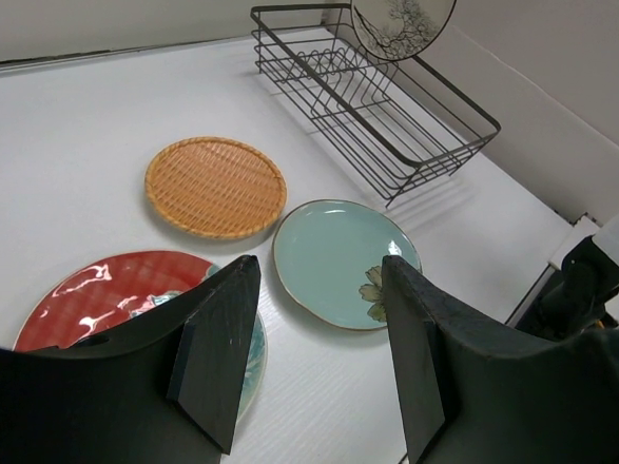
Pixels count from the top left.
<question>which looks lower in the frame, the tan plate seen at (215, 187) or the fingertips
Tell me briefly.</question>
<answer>In the frame, the fingertips appear lower than the tan plate seen at (215, 187).</answer>
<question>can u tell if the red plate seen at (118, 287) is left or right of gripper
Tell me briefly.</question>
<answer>Hmm, left.</answer>
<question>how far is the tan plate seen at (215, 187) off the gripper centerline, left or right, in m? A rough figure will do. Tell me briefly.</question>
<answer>Roughly 0.15 m left for the tan plate seen at (215, 187).</answer>
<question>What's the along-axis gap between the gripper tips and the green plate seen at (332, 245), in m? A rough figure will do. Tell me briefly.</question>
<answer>0.23 m from the fingertips.</answer>
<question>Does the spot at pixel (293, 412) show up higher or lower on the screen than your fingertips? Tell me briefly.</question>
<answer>In the picture, the spot at pixel (293, 412) appears lower than the fingertips.</answer>
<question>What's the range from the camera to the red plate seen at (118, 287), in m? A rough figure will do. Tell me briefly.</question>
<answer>0.41 m, roughly.</answer>
